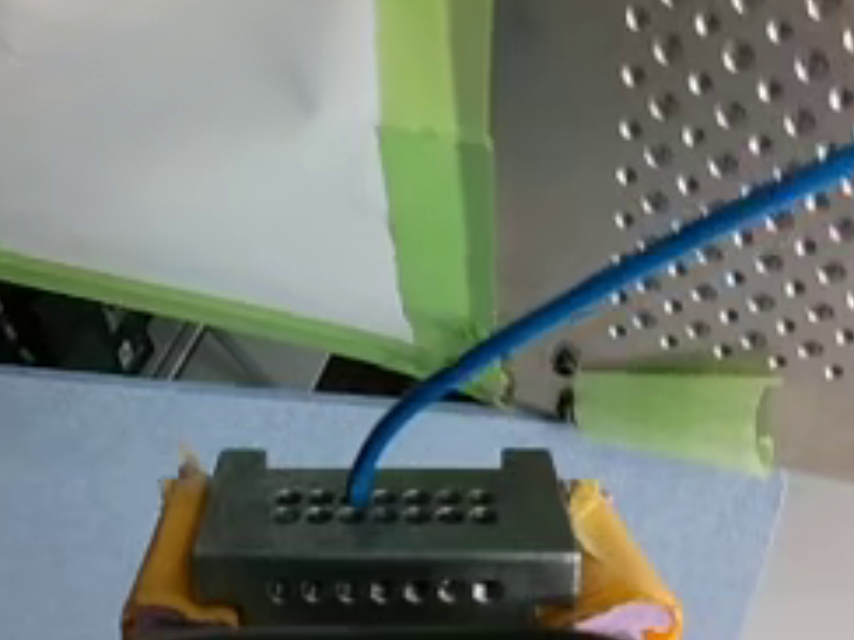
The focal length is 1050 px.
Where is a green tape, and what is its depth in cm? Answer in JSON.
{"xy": [673, 414], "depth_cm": 43.2}
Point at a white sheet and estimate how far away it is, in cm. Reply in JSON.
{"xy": [141, 50], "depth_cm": 40.9}
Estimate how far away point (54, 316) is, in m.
0.962
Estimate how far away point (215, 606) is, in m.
0.113
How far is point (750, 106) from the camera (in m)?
0.321
